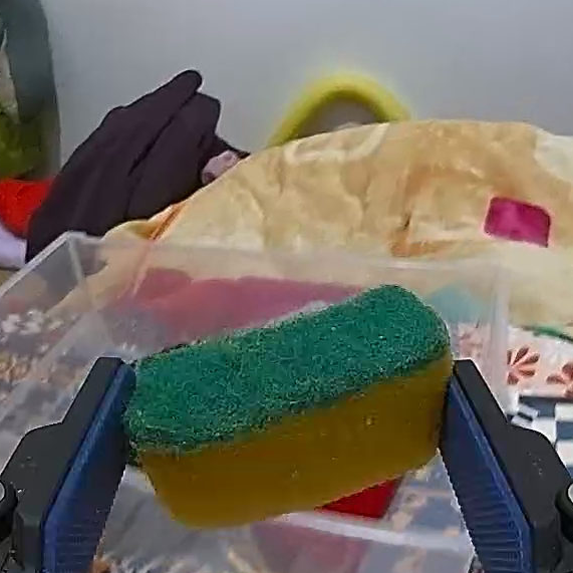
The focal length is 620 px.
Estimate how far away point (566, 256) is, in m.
0.663
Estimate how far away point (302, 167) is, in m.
0.887
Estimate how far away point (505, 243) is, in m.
0.683
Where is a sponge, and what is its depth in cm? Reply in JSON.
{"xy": [306, 410], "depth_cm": 10.0}
